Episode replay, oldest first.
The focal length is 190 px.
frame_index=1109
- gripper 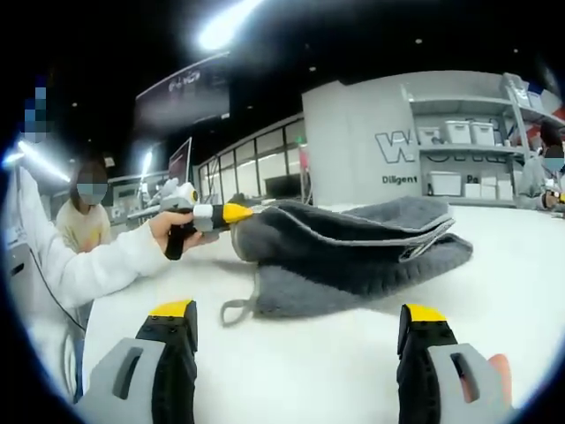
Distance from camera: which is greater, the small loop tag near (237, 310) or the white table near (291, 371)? small loop tag
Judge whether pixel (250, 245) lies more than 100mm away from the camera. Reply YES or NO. YES
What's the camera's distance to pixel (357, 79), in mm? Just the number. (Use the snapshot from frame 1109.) 2197
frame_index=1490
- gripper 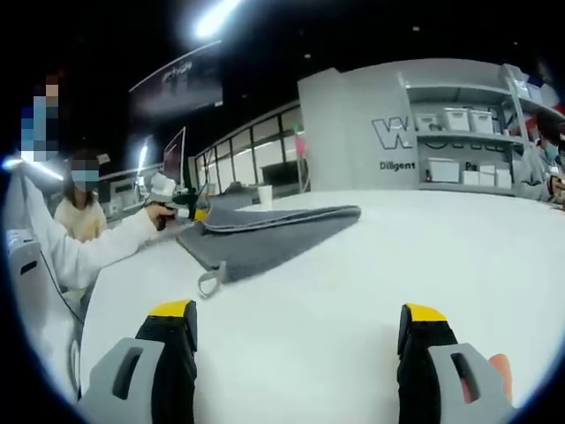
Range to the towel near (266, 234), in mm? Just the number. 347
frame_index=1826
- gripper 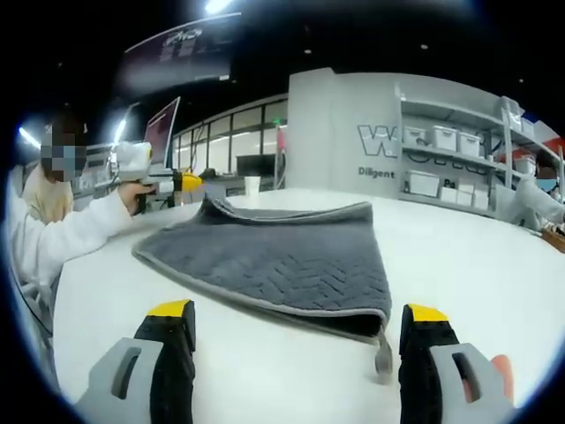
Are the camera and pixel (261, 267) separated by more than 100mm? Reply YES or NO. YES
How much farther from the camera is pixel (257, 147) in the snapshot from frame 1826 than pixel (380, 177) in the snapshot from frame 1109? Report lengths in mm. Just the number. 1377
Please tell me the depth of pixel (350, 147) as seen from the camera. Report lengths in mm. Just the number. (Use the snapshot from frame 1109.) 2561
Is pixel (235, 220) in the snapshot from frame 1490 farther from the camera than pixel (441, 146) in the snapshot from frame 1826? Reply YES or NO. NO
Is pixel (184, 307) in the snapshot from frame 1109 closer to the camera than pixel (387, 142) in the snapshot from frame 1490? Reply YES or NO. YES
